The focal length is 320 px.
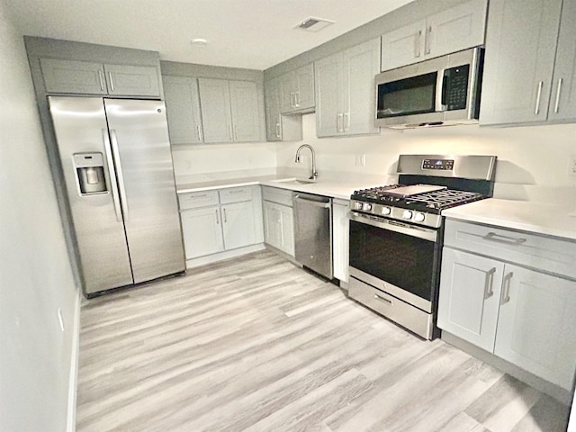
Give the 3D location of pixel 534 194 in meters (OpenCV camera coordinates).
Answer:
(1.59, -0.14, 2.05)

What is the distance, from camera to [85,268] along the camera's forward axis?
2961 mm

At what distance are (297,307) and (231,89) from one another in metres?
2.73

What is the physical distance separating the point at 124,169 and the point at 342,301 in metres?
2.34

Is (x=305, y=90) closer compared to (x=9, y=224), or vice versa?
(x=9, y=224)

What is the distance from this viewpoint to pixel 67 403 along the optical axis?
163 centimetres

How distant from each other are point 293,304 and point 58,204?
229 centimetres

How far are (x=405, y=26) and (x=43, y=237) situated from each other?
111 inches

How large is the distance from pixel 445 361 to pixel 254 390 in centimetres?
120

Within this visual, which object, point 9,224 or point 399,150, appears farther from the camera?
point 399,150

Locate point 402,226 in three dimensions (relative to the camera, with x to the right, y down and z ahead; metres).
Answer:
(0.79, 0.07, 2.19)

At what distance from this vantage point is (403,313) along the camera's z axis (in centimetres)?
231

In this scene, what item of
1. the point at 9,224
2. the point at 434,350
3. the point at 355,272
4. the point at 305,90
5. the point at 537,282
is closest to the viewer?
the point at 9,224

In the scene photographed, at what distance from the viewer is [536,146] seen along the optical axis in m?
2.01

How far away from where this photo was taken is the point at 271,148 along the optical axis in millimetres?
4594

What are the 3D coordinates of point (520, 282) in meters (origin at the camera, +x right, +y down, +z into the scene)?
(1.23, 0.35, 1.68)

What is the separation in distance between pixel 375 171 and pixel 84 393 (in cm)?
284

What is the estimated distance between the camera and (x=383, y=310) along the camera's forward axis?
2479mm

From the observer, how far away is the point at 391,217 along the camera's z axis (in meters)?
2.27

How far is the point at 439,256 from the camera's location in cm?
204

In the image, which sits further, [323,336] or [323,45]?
[323,45]

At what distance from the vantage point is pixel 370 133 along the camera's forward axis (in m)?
2.80

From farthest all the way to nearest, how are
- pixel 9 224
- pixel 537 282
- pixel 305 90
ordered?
1. pixel 305 90
2. pixel 537 282
3. pixel 9 224
